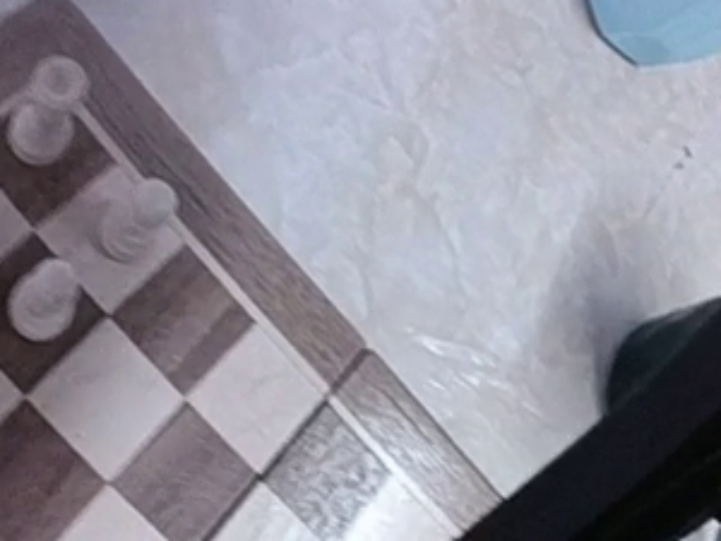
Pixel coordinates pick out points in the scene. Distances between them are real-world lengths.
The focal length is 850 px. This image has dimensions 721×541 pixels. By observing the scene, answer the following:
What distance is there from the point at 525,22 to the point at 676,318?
0.502ft

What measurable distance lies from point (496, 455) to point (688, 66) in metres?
0.271

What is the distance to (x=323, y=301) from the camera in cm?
24.9

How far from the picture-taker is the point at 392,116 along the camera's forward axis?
1.042 feet

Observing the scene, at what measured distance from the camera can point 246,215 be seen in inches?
9.60

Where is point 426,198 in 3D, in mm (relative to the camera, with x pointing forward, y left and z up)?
(315, -24, 27)

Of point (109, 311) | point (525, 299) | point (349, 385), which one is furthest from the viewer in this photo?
point (525, 299)

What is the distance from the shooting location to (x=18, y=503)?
0.189m

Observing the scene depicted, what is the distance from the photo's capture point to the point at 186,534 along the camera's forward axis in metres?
0.208

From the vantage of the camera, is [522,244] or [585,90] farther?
[585,90]

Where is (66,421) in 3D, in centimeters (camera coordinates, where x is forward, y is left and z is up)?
(20.1, 7.4, -3.6)

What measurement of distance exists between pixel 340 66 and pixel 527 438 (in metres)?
0.156

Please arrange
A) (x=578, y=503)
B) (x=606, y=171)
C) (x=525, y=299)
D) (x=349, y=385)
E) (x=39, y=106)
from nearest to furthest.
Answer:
(x=578, y=503)
(x=39, y=106)
(x=349, y=385)
(x=525, y=299)
(x=606, y=171)

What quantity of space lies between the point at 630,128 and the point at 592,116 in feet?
0.091

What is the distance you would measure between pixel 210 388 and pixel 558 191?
0.193 meters

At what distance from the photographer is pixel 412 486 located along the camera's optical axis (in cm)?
24.8

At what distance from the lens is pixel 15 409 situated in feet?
0.641

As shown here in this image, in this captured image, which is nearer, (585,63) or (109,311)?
(109,311)

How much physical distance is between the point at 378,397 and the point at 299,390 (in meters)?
0.026

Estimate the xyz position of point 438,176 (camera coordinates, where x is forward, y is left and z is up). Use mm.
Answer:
(321, -29, 36)

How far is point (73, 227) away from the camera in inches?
8.49

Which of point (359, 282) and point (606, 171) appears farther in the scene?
point (606, 171)

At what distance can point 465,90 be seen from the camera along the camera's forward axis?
1.125 ft
